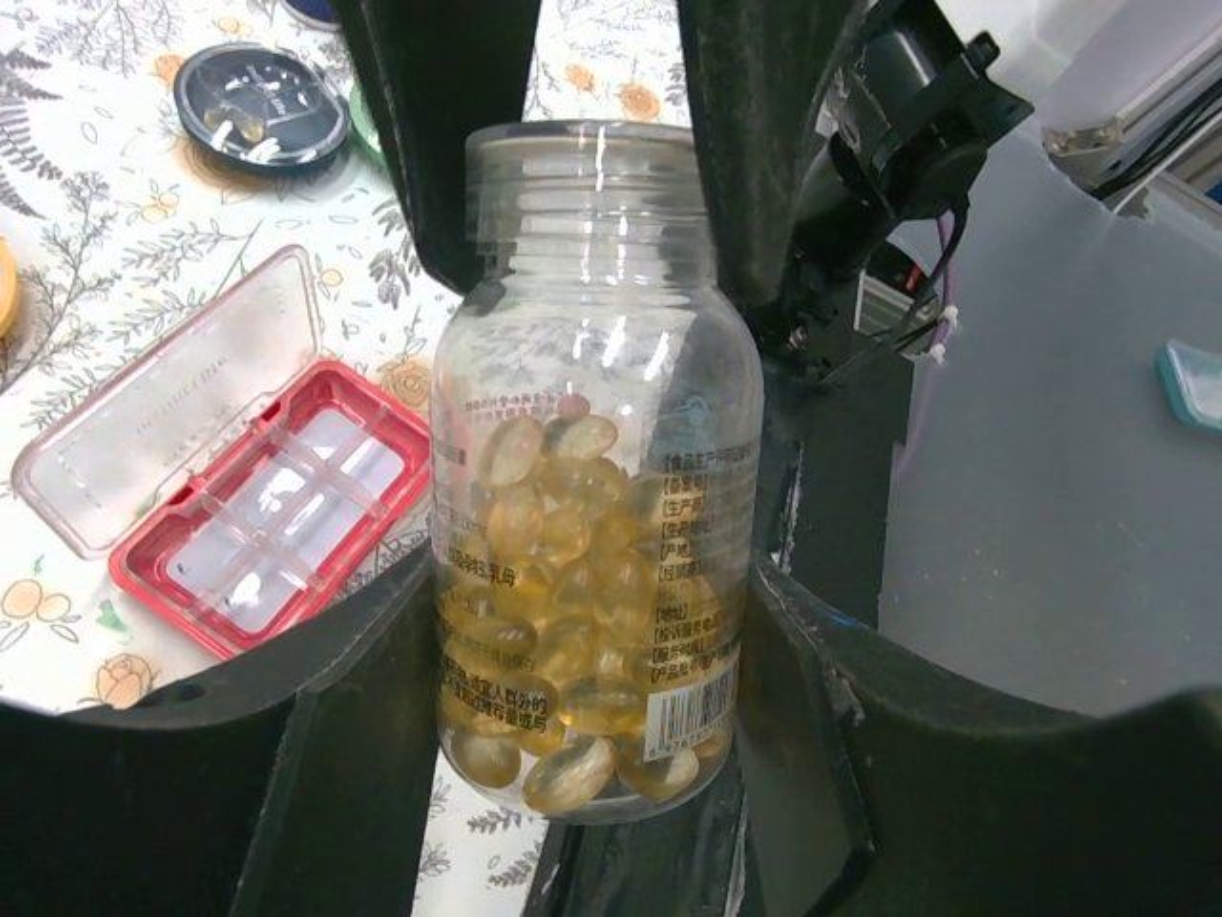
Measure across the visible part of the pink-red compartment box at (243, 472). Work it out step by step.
Real size ≈ 11.2 cm
Opposite edges: (112, 576), (363, 378)
Size in the image = √((363 − 112)² + (576 − 378)²) = 320 px
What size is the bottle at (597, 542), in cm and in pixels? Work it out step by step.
Real size ≈ 9.4 cm
Opposite edges: (597, 123), (597, 822)
Size in the image = 822 − 123 = 699 px
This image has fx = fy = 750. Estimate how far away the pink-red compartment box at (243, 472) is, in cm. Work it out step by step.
Distance from the camera = focal length × real size ÷ size in the image = 750 × 11.2 ÷ 320 = 26.2 cm
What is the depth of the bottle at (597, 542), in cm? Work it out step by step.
Distance from the camera = focal length × real size ÷ size in the image = 750 × 9.4 ÷ 699 = 10.1 cm
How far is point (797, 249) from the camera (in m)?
0.43
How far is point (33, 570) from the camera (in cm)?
25.0
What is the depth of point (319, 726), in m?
0.08
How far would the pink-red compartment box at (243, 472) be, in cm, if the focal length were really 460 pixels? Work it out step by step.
Distance from the camera = focal length × real size ÷ size in the image = 460 × 11.2 ÷ 320 = 16.1 cm
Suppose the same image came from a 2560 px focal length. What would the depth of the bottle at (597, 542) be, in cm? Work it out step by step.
Distance from the camera = focal length × real size ÷ size in the image = 2560 × 9.4 ÷ 699 = 34.4 cm
